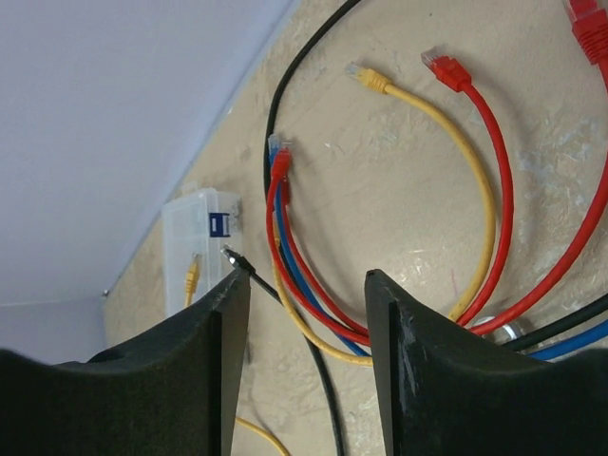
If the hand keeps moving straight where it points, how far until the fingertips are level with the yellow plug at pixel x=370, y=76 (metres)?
Approx. 0.210 m.
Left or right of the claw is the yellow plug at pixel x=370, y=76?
The answer is right.
